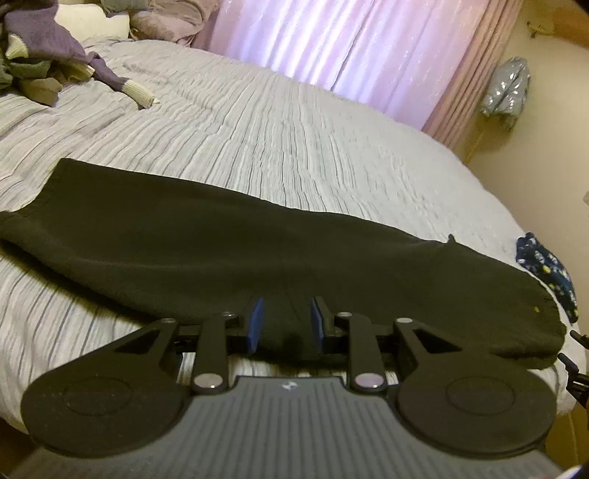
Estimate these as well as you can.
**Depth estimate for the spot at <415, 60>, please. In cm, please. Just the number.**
156.3

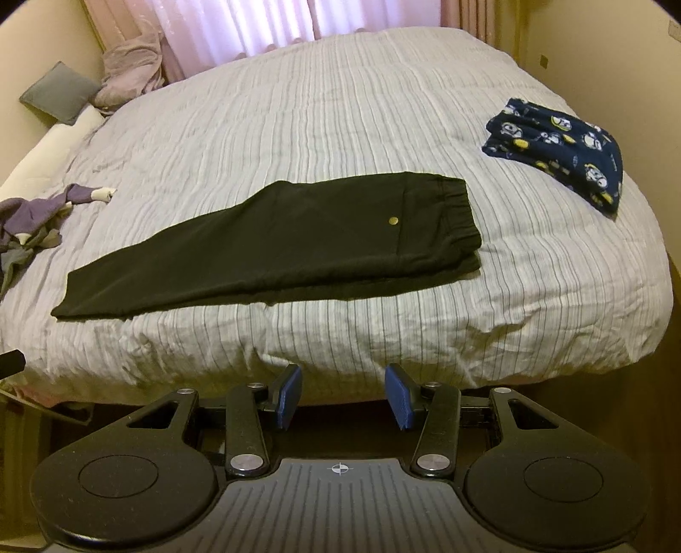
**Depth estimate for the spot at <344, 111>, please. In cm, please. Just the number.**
72.6

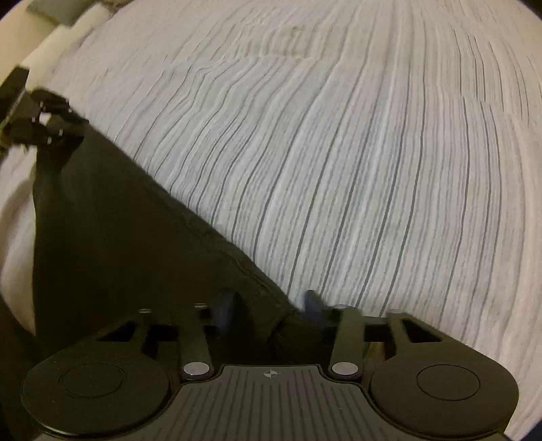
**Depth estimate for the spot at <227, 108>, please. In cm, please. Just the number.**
20.5

